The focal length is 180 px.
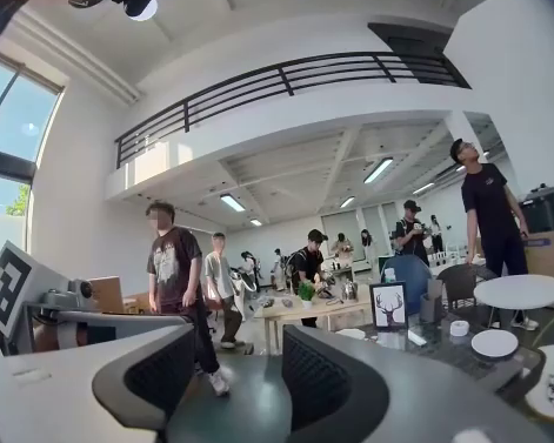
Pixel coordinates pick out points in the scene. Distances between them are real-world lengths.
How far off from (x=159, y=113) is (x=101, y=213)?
1.957 metres

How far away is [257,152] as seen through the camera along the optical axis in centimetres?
266.7

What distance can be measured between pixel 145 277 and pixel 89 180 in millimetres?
2027

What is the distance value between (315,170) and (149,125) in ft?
10.739

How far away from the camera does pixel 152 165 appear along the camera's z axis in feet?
6.864

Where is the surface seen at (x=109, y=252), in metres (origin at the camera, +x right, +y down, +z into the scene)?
(-2.648, 0.438, 2.051)

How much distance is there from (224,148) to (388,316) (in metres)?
2.132

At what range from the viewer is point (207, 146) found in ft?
6.589

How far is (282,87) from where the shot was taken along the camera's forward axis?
2.200 m

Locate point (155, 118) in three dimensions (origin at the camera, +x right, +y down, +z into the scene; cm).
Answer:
(-195.6, -185.0, 240.5)

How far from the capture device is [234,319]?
217.5 cm

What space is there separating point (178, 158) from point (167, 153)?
229 millimetres

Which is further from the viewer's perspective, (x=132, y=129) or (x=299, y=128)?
(x=132, y=129)

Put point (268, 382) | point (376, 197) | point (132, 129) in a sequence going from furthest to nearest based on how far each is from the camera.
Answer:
1. point (376, 197)
2. point (132, 129)
3. point (268, 382)

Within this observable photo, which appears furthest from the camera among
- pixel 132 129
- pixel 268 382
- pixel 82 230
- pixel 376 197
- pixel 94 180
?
pixel 376 197

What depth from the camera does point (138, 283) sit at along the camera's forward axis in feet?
8.077

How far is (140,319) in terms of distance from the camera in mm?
82

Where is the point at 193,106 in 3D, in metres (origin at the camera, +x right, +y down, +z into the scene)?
(-1.195, -1.825, 2.333)

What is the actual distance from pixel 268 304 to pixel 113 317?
1.814m

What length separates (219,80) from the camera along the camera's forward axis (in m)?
2.356

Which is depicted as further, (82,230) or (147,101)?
(147,101)

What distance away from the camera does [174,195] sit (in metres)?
3.335

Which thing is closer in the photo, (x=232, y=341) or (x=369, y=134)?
(x=232, y=341)
